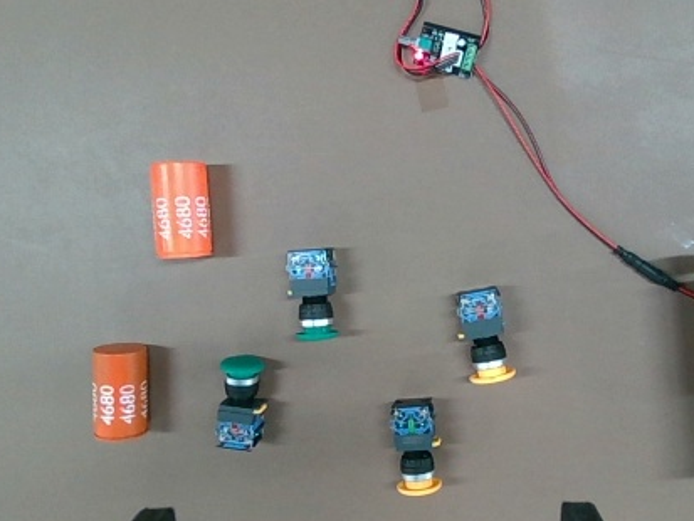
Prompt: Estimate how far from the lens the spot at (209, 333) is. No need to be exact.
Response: It's 0.61 metres away.

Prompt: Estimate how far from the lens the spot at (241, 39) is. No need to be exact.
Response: It's 0.57 metres away.

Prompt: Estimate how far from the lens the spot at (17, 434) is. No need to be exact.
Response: It's 0.66 metres away.

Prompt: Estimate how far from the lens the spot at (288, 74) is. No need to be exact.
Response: It's 0.57 metres away.

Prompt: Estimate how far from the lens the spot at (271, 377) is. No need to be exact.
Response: It's 0.60 metres away.

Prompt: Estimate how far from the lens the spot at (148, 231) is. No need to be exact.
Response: It's 0.61 metres away.

